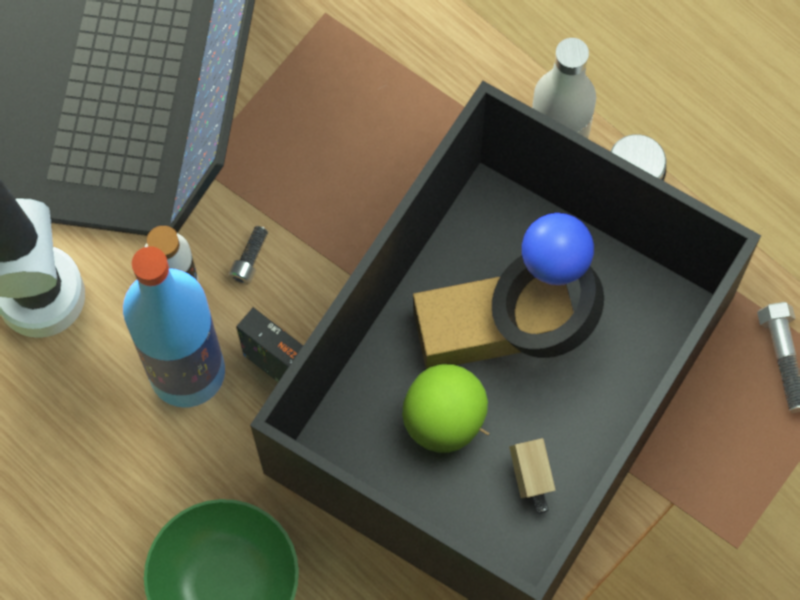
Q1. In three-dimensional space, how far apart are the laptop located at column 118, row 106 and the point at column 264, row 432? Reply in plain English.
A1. That's roughly 0.46 metres.

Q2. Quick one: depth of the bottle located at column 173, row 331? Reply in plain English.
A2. 1.78 metres, roughly.

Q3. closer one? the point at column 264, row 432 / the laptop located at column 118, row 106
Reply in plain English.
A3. the point at column 264, row 432

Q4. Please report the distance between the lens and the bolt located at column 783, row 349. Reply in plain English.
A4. Around 1.96 metres.

